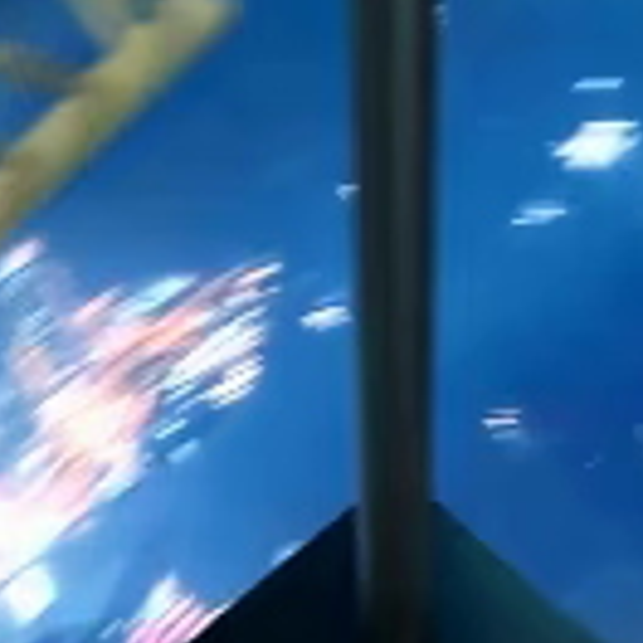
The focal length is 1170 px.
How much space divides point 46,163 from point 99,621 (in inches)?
7.05

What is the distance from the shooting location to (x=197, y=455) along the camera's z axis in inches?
17.55

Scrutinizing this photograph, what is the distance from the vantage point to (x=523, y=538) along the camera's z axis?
0.402 m

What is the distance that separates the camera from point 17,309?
0.464 meters

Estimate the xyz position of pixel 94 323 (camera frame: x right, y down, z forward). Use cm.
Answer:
(-8.7, 0.1, 45.4)

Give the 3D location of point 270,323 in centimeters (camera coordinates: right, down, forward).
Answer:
(-1.9, 0.1, 43.4)

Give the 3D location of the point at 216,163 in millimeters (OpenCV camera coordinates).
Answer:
(-39, -59, 438)

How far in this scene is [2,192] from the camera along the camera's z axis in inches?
18.29

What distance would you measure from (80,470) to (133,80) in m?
0.151

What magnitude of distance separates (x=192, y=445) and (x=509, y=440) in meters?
0.122

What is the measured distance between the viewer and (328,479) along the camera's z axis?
0.427 metres

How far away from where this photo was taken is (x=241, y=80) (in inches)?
17.10

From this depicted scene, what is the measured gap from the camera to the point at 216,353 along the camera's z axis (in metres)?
0.440

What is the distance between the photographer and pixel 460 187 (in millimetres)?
407

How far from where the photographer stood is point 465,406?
1.336 ft

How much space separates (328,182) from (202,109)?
5.7 cm

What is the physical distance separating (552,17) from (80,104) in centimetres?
18.0

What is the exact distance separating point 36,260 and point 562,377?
208mm
